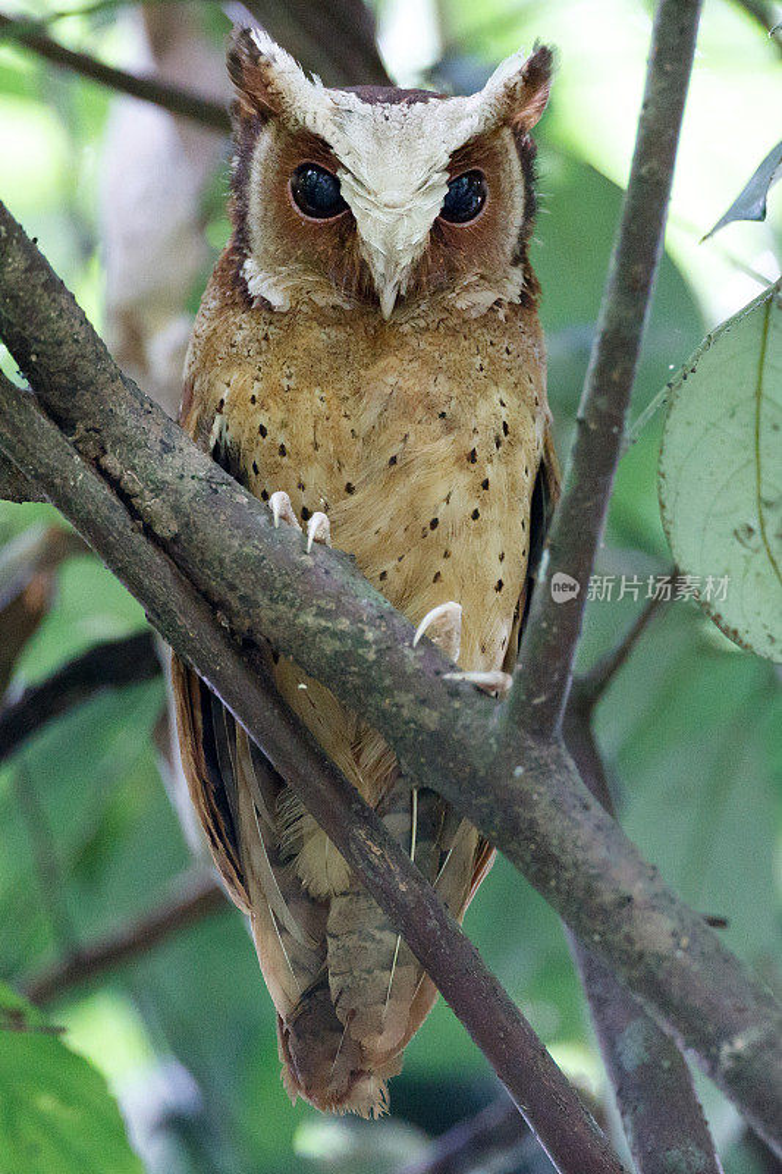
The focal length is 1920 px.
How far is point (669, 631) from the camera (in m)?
0.477
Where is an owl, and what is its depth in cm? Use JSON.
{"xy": [371, 470], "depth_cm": 36.2}
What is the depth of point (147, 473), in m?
0.293
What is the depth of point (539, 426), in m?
0.375
